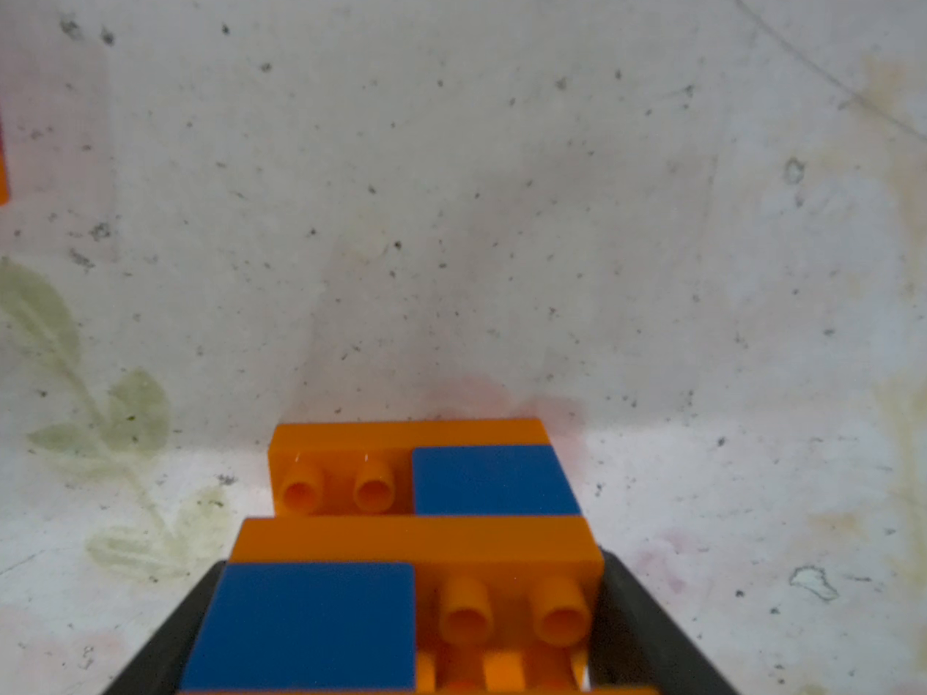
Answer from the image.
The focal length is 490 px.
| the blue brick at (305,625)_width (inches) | 0.7 |
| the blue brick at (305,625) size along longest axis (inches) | 1.2 |
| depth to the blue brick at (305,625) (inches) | 2.9 |
